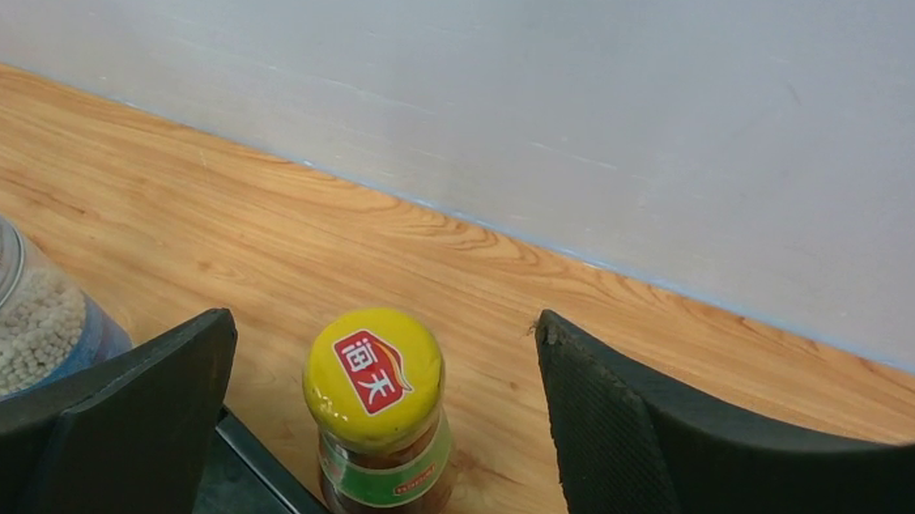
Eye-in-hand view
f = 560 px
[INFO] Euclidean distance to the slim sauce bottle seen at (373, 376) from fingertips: 25mm.
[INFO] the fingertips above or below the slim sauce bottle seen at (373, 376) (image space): Above.
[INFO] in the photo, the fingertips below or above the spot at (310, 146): Below.
